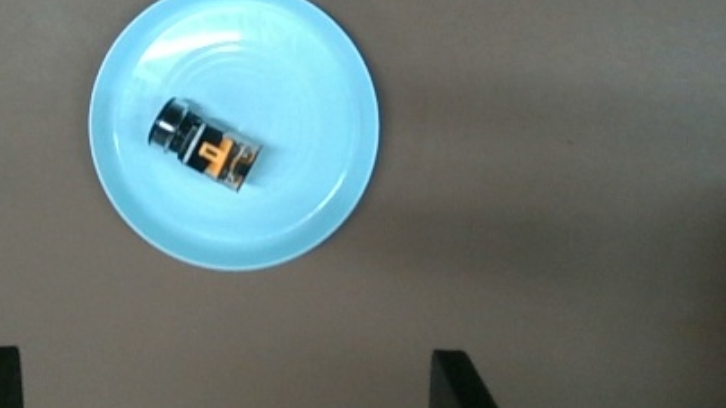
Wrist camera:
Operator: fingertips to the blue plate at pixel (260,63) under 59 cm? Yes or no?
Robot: Yes
